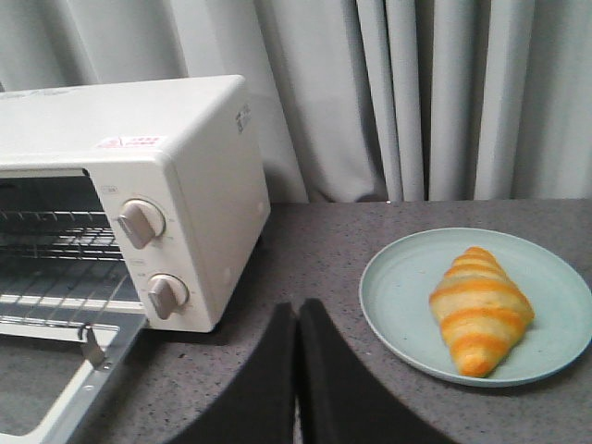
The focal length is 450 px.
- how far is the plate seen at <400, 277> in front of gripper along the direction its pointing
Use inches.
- 12.5 in
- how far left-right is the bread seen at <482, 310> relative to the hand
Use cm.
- 15.1 cm to the right
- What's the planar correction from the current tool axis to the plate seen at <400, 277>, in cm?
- 10.8 cm to the right, 15.9 cm down
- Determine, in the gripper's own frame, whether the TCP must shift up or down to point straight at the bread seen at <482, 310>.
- down
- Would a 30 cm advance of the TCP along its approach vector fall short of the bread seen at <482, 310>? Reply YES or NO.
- NO
